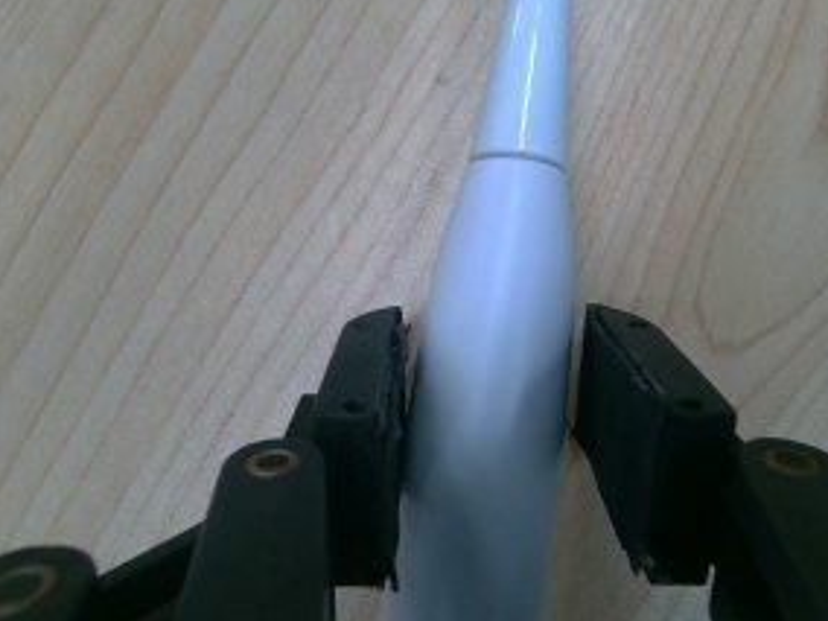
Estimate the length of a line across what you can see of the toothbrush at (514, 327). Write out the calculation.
Actual span ≈ 2.0 cm
Edges: (425, 317), (570, 334)
Apparent span = sqrt((570 - 425)^2 + (334 - 317)^2) = 146 px
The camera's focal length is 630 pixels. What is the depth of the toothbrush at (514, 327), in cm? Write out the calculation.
Distance = focal length * actual span / apparent span = 630 * 2.0 / 146 = 8.6 cm
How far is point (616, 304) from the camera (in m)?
0.111
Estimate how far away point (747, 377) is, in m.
0.108
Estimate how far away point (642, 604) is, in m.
0.107
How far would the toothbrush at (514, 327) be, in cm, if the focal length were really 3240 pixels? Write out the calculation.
Distance = focal length * actual span / apparent span = 3240 * 2.0 / 146 = 44.4 cm
